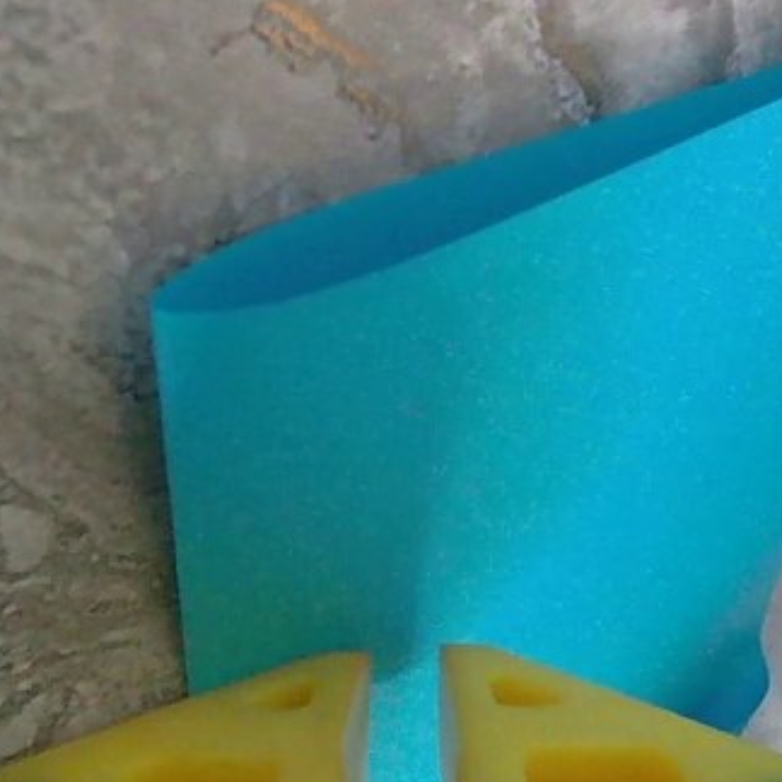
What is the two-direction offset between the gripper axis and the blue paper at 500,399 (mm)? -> Right by 9 millimeters; up by 30 millimeters
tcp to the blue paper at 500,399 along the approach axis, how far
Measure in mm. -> Approximately 7 millimeters
